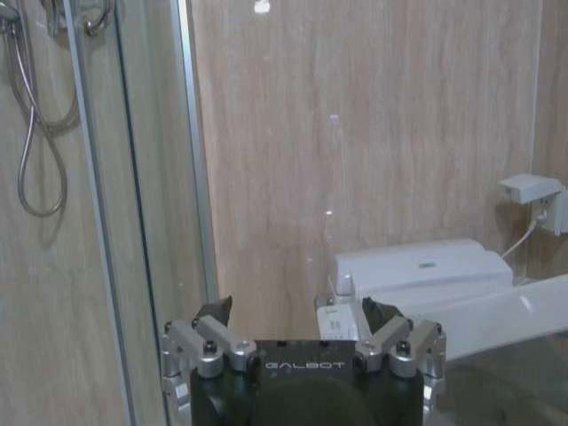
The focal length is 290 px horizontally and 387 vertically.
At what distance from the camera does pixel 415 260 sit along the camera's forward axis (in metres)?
0.738

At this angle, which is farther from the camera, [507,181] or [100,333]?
[100,333]

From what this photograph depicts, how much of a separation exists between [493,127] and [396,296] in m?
0.595

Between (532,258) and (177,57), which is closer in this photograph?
(177,57)

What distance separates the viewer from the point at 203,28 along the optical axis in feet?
2.947

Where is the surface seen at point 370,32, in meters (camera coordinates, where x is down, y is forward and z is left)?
(-0.434, 0.891, -0.257)

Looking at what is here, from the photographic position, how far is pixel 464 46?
89.7cm

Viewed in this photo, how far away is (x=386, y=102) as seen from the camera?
2.973 ft

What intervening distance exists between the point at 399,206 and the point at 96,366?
3.602ft

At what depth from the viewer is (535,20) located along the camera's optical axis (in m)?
0.894

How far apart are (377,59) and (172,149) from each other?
0.650 m

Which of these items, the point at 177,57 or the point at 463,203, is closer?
the point at 177,57

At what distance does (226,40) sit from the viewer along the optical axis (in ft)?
2.953

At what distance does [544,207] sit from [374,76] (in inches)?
22.36

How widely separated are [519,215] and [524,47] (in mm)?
401

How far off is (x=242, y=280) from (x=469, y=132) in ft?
2.688

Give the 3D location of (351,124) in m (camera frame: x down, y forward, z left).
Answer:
(-0.223, 0.912, -0.200)

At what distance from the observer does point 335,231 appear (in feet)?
3.105

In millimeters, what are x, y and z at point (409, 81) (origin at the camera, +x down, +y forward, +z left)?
(-324, 902, -383)

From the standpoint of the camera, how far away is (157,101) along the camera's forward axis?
0.699 meters

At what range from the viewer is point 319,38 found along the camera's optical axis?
894mm
